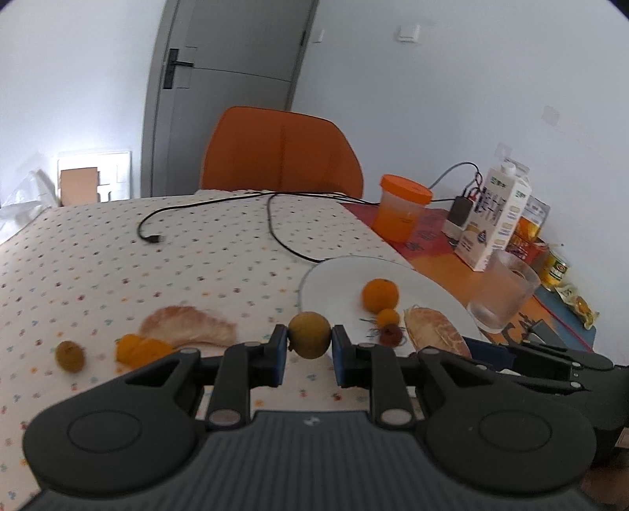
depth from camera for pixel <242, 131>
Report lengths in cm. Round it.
68 centimetres.

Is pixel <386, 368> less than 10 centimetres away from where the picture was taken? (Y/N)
Y.

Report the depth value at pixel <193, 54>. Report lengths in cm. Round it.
118 centimetres.

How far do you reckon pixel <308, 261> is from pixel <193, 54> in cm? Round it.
149 centimetres.

